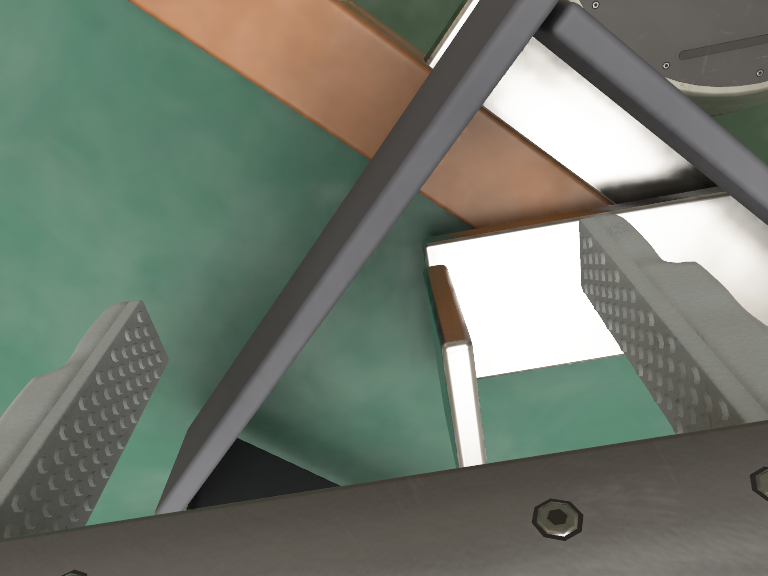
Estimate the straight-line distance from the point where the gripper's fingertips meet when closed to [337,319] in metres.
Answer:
0.078

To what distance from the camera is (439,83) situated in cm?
15.5

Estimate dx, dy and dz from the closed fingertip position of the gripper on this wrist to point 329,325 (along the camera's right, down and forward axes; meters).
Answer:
(-0.016, 0.013, 0.078)

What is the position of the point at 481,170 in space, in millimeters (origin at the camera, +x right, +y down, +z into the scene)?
(33, -40, 199)

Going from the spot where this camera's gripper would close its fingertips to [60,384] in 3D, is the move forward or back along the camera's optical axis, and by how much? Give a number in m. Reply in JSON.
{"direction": "back", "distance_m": 0.032}

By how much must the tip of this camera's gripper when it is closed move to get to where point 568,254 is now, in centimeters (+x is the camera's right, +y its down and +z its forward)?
(7.0, -1.3, 5.3)

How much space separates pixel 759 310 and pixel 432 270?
0.426 feet

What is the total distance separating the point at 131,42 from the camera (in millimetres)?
181

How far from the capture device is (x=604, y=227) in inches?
5.34

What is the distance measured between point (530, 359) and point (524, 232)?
0.052 metres

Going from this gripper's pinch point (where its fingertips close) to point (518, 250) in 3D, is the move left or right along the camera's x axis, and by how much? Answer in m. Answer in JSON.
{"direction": "right", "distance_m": 0.052}

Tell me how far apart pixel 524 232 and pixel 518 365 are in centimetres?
5.4

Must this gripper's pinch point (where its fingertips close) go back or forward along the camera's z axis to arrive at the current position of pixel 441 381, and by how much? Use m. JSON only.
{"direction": "forward", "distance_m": 0.032}

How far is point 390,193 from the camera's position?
0.487 ft

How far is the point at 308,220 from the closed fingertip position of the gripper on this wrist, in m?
0.066

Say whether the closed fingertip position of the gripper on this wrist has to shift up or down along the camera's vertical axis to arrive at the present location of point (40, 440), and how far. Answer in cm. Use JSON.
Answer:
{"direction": "down", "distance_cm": 2.6}

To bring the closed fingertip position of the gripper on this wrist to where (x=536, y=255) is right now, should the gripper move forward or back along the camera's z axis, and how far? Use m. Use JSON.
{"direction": "forward", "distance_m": 0.052}

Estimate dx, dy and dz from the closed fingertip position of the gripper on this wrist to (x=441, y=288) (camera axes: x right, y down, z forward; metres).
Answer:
(0.022, -0.001, 0.018)

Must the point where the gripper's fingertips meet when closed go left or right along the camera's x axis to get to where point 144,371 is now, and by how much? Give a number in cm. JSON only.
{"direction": "left", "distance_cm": 5.4}

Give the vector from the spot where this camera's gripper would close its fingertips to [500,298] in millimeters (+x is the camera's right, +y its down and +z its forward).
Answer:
(47, 2, 59)
